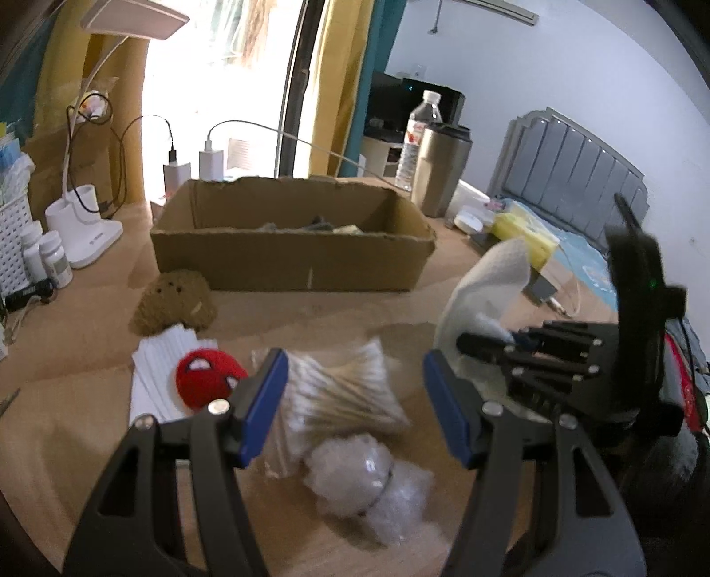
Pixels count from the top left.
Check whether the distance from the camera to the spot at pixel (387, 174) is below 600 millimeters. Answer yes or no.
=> no
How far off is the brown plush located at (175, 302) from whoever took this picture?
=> 180 millimeters
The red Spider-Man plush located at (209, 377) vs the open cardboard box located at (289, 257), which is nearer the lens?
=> the red Spider-Man plush
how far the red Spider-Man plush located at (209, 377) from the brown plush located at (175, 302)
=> 82 millimeters
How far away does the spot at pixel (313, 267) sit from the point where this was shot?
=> 234 millimeters
